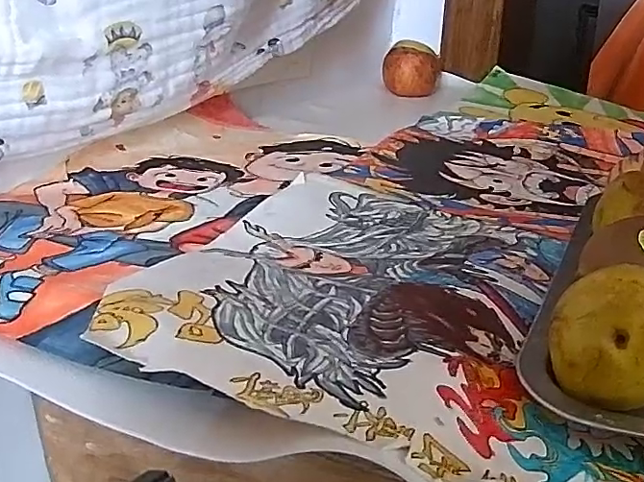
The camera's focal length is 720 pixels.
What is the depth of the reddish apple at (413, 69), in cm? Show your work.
Real size ≈ 6.5 cm
Opposite edges: (382, 69), (440, 69)
Apparent size = 440 - 382 = 58 px
Depth = focal length · real size / apparent size = 720 · 6.5 / 58 = 80.7 cm
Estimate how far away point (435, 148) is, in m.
0.569
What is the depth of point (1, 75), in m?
0.317
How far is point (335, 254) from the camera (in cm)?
35.8
